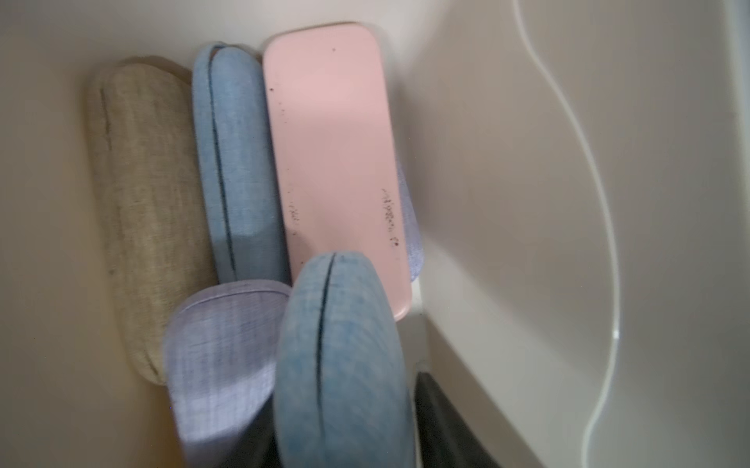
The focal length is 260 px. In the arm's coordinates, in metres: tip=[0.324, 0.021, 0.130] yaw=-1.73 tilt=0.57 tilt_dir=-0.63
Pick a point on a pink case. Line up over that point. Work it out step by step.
Pink case: pixel (336, 162)
Going straight down, the gripper lands at: (362, 383)
Error right in the picture ≈ -0.001 m
Error up in the picture ≈ 0.091 m
Picture right, in the arm's axes = (cos(yaw), sin(yaw)) = (cos(-1.73), sin(-1.73)) = (-0.159, -0.987)
Picture up, in the arm's axes = (-sin(yaw), cos(yaw)) = (0.987, -0.159)
Move = error right × picture right + error up × picture up = -0.001 × (-0.159, -0.987) + 0.091 × (0.987, -0.159) = (0.090, -0.013) m
New position = tip + move = (0.324, 0.021) + (0.090, -0.013) = (0.414, 0.008) m
Distance to move = √(0.090² + (-0.013)²) = 0.091 m
Lined up to begin with (within 0.02 m)? 0.091 ≥ 0.02, so no
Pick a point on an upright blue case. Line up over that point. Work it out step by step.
Upright blue case: pixel (341, 364)
Going straight down, the gripper lands at: (362, 383)
Error right in the picture ≈ -0.014 m
Error up in the picture ≈ 0.020 m
Picture right, in the arm's axes = (cos(yaw), sin(yaw)) = (cos(-1.73), sin(-1.73)) = (-0.159, -0.987)
Picture up, in the arm's axes = (-sin(yaw), cos(yaw)) = (0.987, -0.159)
Move = error right × picture right + error up × picture up = -0.014 × (-0.159, -0.987) + 0.020 × (0.987, -0.159) = (0.022, 0.011) m
New position = tip + move = (0.324, 0.021) + (0.022, 0.011) = (0.346, 0.032) m
Distance to move = √(0.022² + 0.011²) = 0.025 m
Lined up to begin with (within 0.02 m)? 0.025 ≥ 0.02, so no
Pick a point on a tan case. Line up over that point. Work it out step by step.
Tan case: pixel (146, 210)
Going straight down, the gripper lands at: (362, 383)
Error right in the picture ≈ -0.090 m
Error up in the picture ≈ 0.062 m
Picture right, in the arm's axes = (cos(yaw), sin(yaw)) = (cos(-1.73), sin(-1.73)) = (-0.159, -0.987)
Picture up, in the arm's axes = (-sin(yaw), cos(yaw)) = (0.987, -0.159)
Move = error right × picture right + error up × picture up = -0.090 × (-0.159, -0.987) + 0.062 × (0.987, -0.159) = (0.076, 0.079) m
New position = tip + move = (0.324, 0.021) + (0.076, 0.079) = (0.400, 0.100) m
Distance to move = √(0.076² + 0.079²) = 0.110 m
Lined up to begin with (within 0.02 m)? 0.110 ≥ 0.02, so no
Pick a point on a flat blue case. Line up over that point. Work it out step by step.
Flat blue case: pixel (236, 162)
Going straight down, the gripper lands at: (362, 383)
Error right in the picture ≈ -0.052 m
Error up in the picture ≈ 0.087 m
Picture right, in the arm's axes = (cos(yaw), sin(yaw)) = (cos(-1.73), sin(-1.73)) = (-0.159, -0.987)
Picture up, in the arm's axes = (-sin(yaw), cos(yaw)) = (0.987, -0.159)
Move = error right × picture right + error up × picture up = -0.052 × (-0.159, -0.987) + 0.087 × (0.987, -0.159) = (0.094, 0.037) m
New position = tip + move = (0.324, 0.021) + (0.094, 0.037) = (0.418, 0.058) m
Distance to move = √(0.094² + 0.037²) = 0.101 m
Lined up to begin with (within 0.02 m)? 0.101 ≥ 0.02, so no
